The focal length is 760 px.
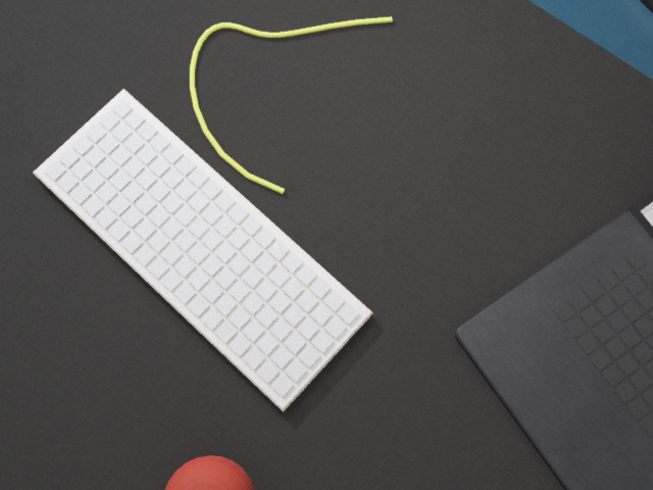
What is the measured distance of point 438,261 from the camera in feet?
2.556

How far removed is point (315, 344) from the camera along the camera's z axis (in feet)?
2.426

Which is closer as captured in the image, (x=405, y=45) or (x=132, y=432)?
(x=132, y=432)

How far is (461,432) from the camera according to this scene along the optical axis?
736 mm

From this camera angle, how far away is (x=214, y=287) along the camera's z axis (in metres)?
0.753

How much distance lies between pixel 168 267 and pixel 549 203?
1.311 feet

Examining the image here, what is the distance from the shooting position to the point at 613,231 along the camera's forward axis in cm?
77.7

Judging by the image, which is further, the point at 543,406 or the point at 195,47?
the point at 195,47

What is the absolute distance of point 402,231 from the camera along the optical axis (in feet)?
2.582

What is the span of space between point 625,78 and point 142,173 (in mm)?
534

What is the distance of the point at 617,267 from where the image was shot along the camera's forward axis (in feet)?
2.513

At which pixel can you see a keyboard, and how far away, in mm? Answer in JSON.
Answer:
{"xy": [204, 248], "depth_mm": 763}

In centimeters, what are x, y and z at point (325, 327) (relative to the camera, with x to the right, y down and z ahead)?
(-0.1, 8.1, 74.4)

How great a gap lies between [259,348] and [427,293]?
7.01 inches

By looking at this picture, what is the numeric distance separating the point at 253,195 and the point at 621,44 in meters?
1.353

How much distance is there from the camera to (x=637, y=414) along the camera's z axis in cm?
72.9

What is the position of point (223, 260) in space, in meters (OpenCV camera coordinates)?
(-0.103, 0.016, 0.760)
